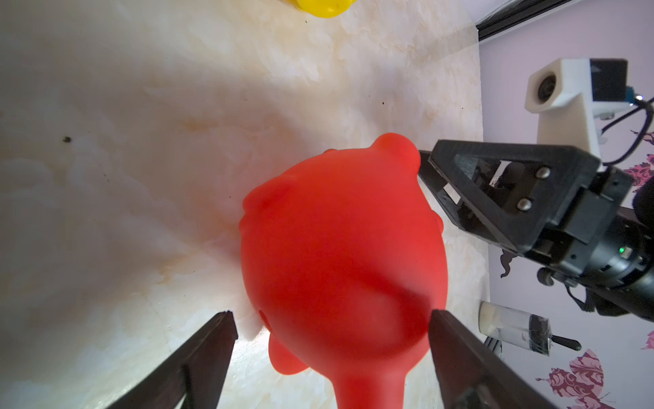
The depth of the red piggy bank is 9 centimetres.
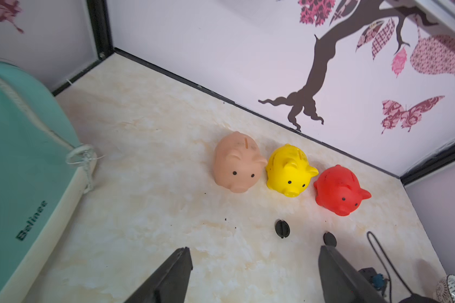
The depth of the yellow piggy bank is 39 centimetres.
